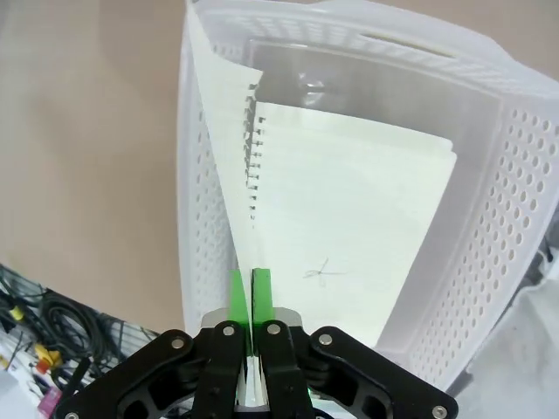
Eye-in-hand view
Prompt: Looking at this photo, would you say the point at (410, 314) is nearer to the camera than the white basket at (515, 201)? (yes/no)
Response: No.

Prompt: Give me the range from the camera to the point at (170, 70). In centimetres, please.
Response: 20.6 centimetres.

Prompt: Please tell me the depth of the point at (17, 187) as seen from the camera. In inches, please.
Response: 11.1 inches.

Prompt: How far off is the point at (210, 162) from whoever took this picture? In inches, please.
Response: 7.2 inches.

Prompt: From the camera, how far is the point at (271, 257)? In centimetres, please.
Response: 26.0 centimetres.

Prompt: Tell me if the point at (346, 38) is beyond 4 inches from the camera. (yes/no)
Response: Yes.

